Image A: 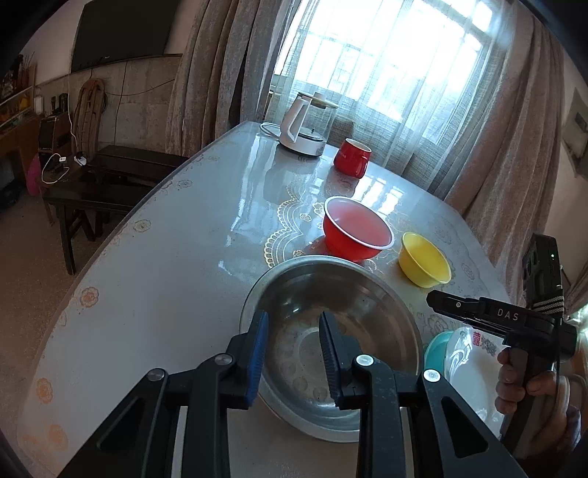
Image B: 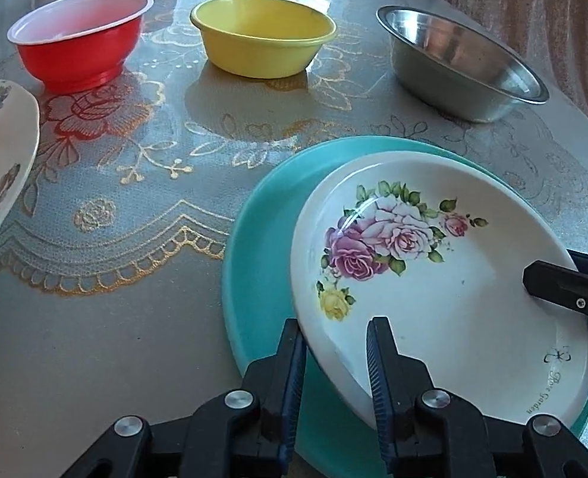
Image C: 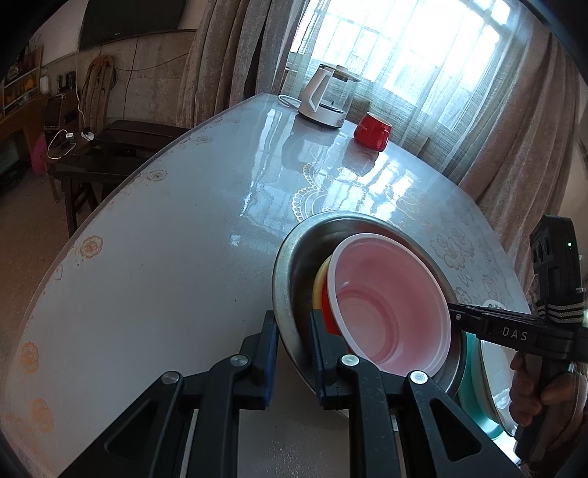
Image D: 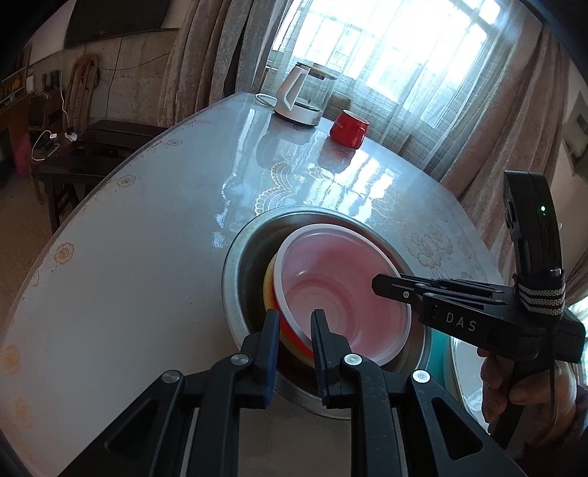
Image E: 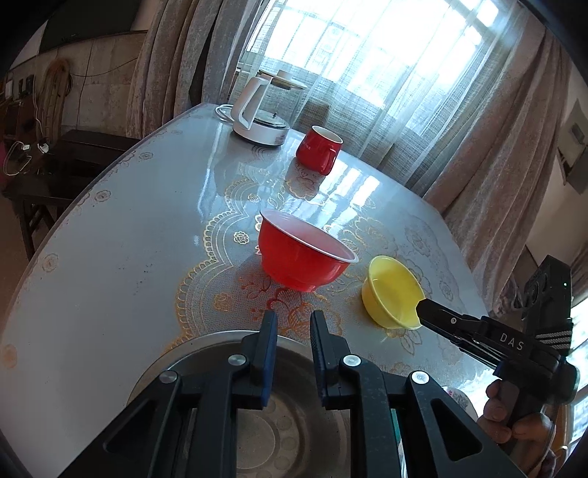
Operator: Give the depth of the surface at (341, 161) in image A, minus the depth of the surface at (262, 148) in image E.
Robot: 0.096 m
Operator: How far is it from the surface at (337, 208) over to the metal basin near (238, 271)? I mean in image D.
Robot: 0.230 m
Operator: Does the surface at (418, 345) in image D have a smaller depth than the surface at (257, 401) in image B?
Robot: no
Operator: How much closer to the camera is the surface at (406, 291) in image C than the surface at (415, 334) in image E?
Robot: 0.128 m
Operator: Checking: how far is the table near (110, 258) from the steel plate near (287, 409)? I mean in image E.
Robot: 0.238 m
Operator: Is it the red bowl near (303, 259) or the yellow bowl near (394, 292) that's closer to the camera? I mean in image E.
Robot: the red bowl
